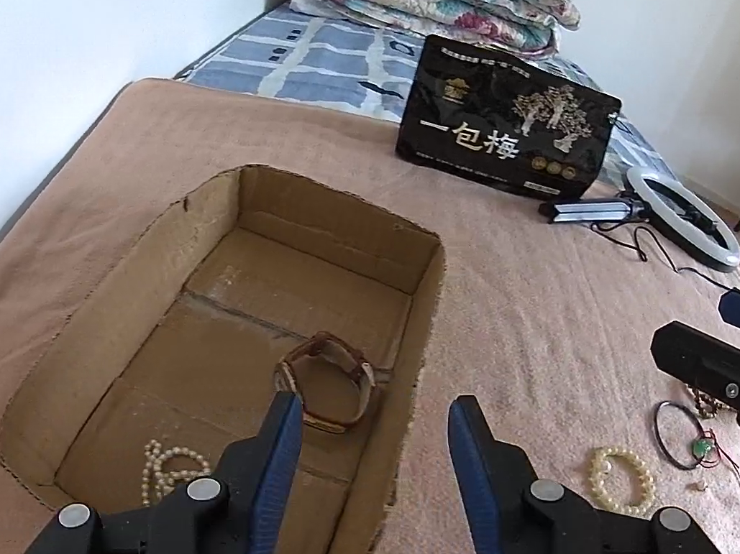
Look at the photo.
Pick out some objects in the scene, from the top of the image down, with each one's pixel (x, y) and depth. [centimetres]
black snack bag: [488, 116], 44.7 cm
brown leather bracelet: [327, 346], 27.5 cm
pearl bracelet: [600, 465], 27.4 cm
pearl bracelet: [157, 483], 20.1 cm

